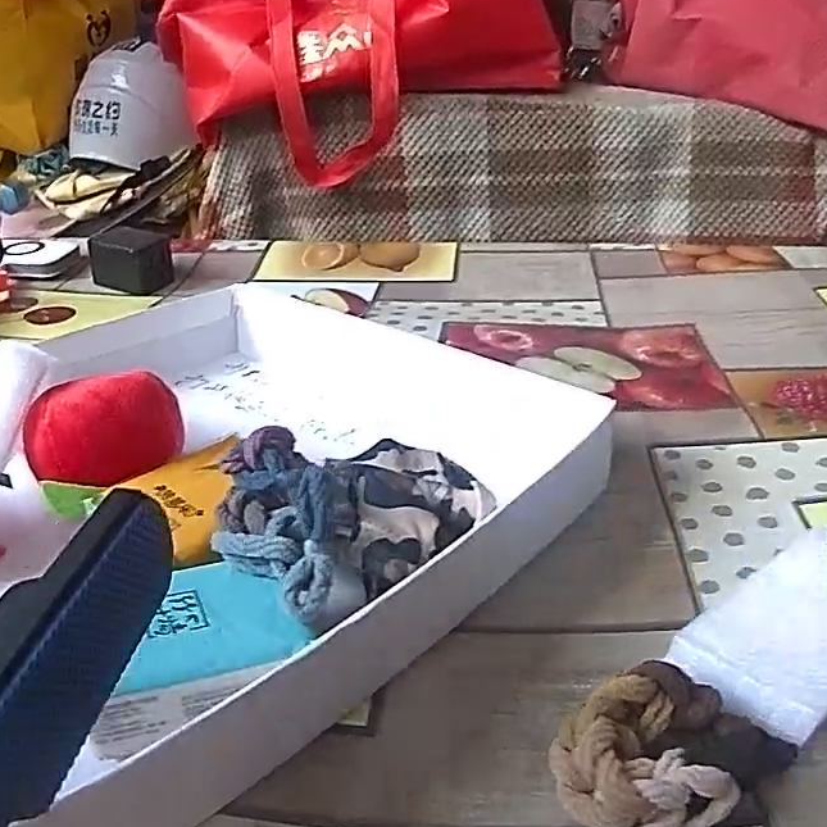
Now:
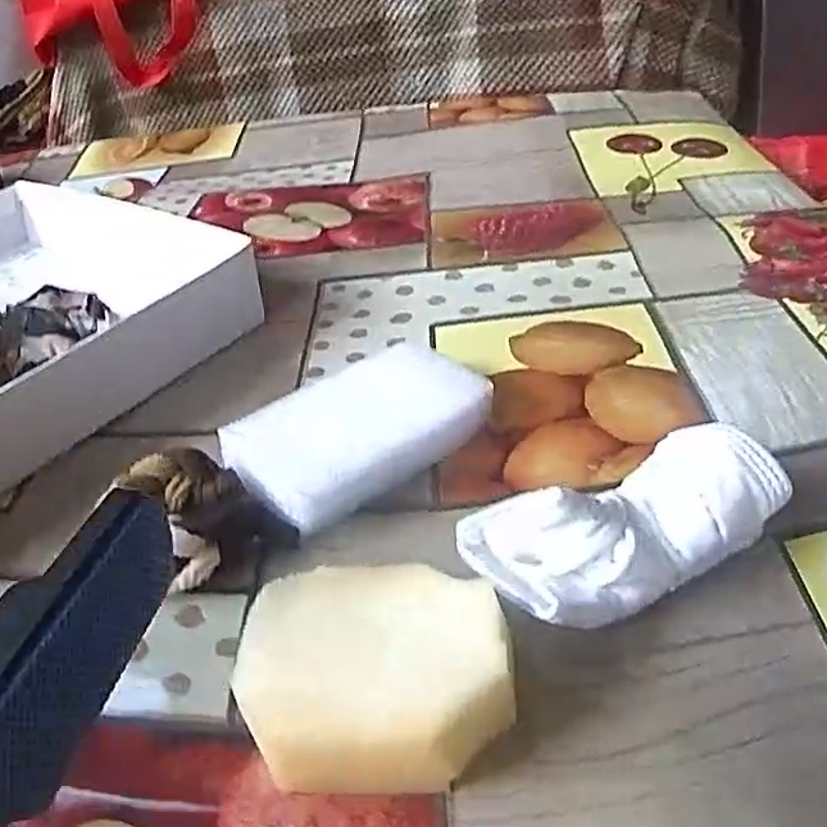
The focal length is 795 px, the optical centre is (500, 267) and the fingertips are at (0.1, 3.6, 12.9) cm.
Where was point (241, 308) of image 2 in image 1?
[596, 478]
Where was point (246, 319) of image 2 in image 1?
[594, 490]
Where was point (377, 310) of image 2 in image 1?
[728, 483]
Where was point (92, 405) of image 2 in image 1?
[466, 597]
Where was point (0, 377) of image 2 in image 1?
[353, 561]
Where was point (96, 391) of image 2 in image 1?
[476, 582]
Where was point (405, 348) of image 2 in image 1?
[799, 533]
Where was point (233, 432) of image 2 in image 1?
[695, 642]
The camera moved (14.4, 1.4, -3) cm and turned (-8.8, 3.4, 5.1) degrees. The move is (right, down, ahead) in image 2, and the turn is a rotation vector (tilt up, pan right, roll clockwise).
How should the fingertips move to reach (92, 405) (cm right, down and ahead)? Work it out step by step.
Match in image 1: (466, 597)
Lens distortion: too large to triangulate
Estimated depth ≈ 28.2 cm
Right of the camera ≈ -16.2 cm
Down from the camera ≈ 5.5 cm
Offset = (right, down, depth) - fingertips = (-16.2, 5.5, 28.2) - (0.1, 3.6, 12.9) = (-16.3, 1.9, 15.3) cm
Would the fingertips close on that exact spot? no
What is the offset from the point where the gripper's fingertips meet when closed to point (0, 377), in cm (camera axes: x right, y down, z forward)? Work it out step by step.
Match in image 1: (353, 561)
Lens distortion: too large to triangulate
Estimated depth ≈ 26.3 cm
Right of the camera ≈ -19.5 cm
Down from the camera ≈ 4.3 cm
Offset = (right, down, depth) - fingertips = (-19.5, 4.3, 26.3) - (0.1, 3.6, 12.9) = (-19.6, 0.7, 13.4) cm
Would the fingertips close on that exact spot? no
